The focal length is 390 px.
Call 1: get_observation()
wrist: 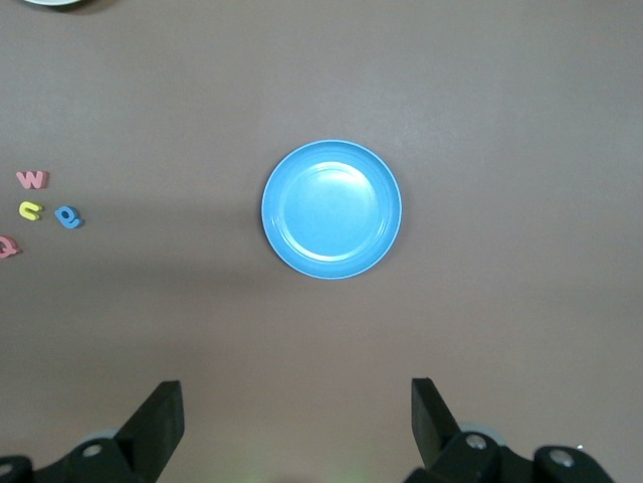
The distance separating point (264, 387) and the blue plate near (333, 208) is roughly 308 millimetres.
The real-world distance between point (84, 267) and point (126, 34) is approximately 333 millimetres.
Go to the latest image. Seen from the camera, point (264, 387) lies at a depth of 624 millimetres.
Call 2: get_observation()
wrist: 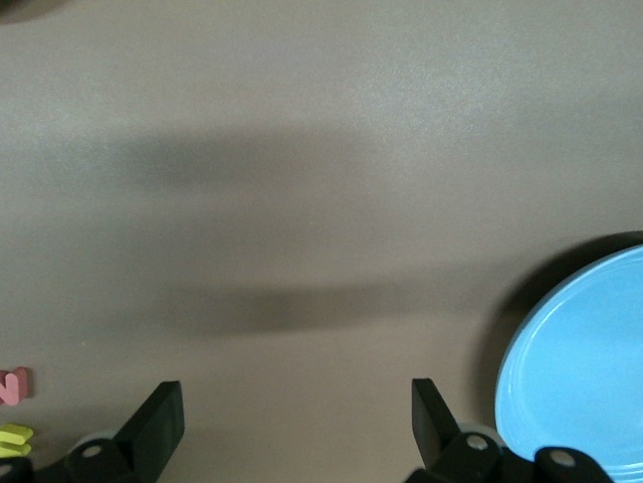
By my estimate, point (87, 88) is 214 millimetres from the camera.
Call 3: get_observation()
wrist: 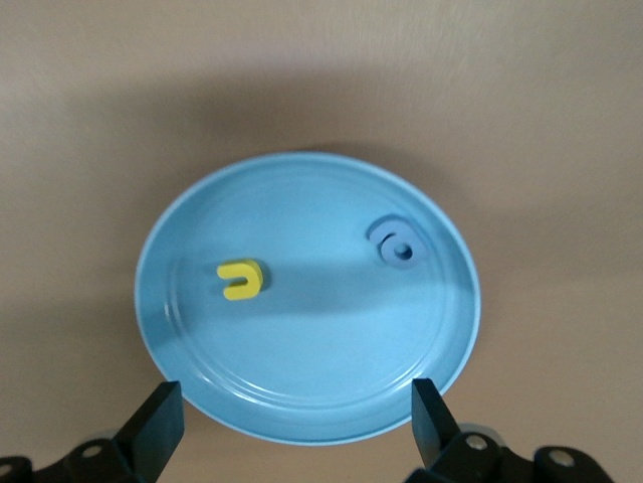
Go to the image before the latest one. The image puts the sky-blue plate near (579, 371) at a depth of 256 millimetres.
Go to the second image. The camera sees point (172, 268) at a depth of 242 millimetres.
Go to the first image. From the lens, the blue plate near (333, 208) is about 569 millimetres away.
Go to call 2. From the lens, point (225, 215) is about 233 millimetres away.
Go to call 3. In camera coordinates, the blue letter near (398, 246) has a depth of 224 millimetres.
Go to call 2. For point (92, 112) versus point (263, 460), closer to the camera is point (92, 112).
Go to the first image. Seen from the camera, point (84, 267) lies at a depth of 575 millimetres.
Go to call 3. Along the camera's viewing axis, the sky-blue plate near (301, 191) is 214 millimetres out.
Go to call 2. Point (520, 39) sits 206 millimetres from the camera.
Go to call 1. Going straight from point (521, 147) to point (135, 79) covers 554 millimetres.
